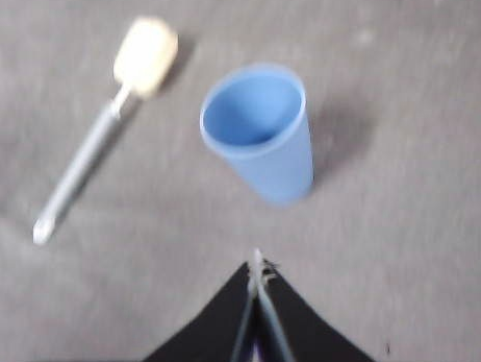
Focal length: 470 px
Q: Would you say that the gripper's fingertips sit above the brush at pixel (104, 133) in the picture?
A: Nope.
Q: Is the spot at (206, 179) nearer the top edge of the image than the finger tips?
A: Yep.
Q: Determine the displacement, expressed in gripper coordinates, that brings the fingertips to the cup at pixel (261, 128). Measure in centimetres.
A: 0.5 centimetres to the right, 3.0 centimetres down, 27.8 centimetres forward.
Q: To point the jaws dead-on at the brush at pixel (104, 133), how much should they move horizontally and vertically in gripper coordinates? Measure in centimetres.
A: 16.8 centimetres to the left, 6.4 centimetres down.
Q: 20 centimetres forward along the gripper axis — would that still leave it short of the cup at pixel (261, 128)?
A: Yep.
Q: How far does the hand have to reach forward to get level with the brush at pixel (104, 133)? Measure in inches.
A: 15.4 inches.
